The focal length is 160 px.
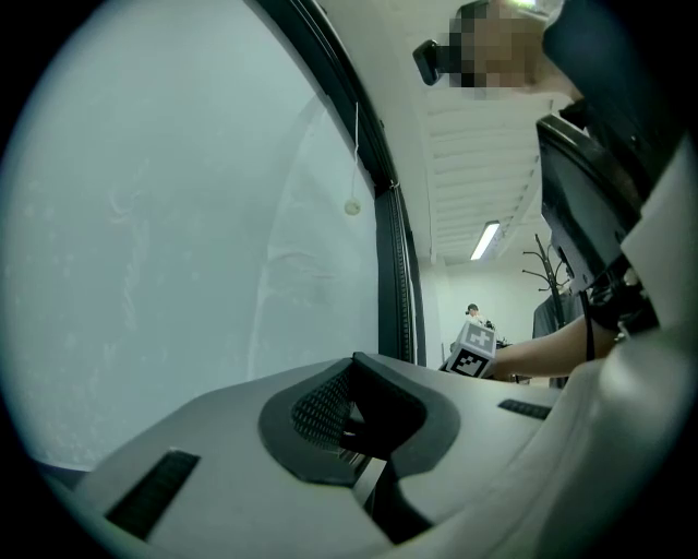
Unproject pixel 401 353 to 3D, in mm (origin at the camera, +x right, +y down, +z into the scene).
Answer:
(142, 202, 419)

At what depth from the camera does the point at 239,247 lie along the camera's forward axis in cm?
12.4

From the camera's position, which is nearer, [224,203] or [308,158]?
[224,203]

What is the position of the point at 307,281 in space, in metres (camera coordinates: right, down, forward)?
(-0.055, 0.002, 0.205)

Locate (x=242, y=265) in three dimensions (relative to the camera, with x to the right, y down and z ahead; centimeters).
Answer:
(-9.2, -1.2, 12.6)

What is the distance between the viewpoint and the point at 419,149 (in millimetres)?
1084

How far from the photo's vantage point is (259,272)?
14.1 centimetres

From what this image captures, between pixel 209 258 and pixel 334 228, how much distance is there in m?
0.213

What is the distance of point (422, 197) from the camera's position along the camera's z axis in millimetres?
1506

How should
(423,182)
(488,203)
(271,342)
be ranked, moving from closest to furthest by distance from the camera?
(271,342) < (423,182) < (488,203)

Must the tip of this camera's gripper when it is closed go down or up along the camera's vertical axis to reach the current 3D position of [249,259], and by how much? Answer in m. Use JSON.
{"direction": "up", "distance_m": 0.072}

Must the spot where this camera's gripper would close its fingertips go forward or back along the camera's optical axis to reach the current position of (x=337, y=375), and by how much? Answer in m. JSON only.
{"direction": "back", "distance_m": 0.022}

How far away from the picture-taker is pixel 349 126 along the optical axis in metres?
0.400

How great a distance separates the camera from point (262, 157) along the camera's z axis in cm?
14.7

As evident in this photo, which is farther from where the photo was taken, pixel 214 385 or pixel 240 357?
pixel 240 357

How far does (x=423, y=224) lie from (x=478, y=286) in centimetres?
161.4

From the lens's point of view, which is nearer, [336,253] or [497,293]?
[336,253]

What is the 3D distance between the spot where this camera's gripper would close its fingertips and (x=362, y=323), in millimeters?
252

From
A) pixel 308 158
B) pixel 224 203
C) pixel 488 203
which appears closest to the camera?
pixel 224 203

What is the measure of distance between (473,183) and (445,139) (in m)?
0.645

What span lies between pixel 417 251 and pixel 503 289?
1.762 m

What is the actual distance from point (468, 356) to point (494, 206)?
2377 mm

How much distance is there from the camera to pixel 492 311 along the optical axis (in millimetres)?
2210

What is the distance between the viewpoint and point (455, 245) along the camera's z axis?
2.305 meters

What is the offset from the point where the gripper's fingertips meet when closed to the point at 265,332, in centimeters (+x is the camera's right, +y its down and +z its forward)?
(-8.7, -0.4, 2.9)

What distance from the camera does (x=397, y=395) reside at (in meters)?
0.070

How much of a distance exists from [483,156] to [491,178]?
0.313 metres
